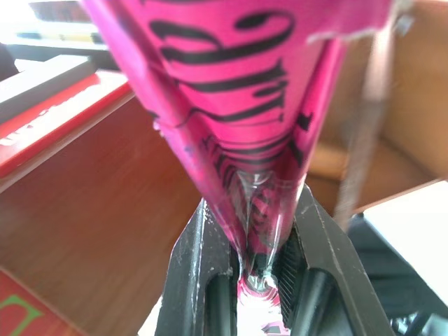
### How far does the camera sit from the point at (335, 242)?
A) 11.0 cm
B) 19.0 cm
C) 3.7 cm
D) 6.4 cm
D

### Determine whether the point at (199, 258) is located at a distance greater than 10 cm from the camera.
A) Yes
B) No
B

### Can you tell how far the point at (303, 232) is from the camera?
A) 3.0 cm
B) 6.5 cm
B

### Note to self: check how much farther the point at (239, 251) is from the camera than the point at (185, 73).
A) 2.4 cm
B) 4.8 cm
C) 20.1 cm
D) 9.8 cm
A

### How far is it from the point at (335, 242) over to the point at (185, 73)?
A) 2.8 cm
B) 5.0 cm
B

